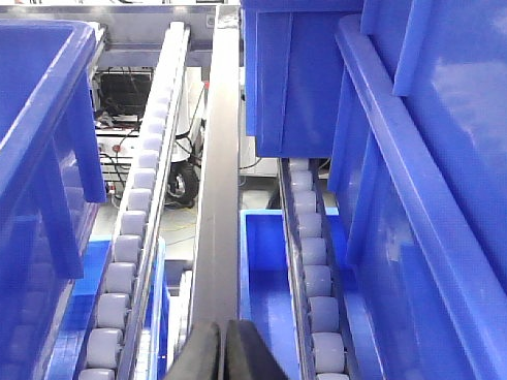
Euclidean distance, fingertips → the steel rail at (219, 186) in millimetres? Roughly is fine. Answer in a sentence. It may not be in the frame, in which case answer "can't see it". The fingertips are 389 mm from the steel rail at (219, 186).
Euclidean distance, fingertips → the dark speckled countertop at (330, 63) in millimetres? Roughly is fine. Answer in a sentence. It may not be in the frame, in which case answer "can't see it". can't see it
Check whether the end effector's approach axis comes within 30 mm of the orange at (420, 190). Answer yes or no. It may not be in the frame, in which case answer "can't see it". can't see it
